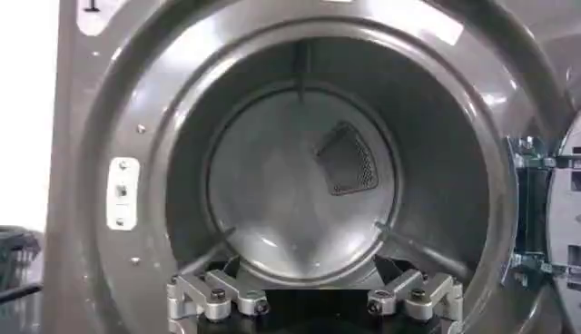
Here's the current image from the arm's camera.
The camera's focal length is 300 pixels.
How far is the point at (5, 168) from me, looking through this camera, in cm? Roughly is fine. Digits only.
10
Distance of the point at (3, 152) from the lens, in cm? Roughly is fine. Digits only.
10
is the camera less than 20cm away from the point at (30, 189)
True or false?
True
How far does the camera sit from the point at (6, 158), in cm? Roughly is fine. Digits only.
10
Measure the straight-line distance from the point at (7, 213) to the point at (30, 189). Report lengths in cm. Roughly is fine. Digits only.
1
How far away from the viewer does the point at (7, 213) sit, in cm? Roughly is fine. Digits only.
10
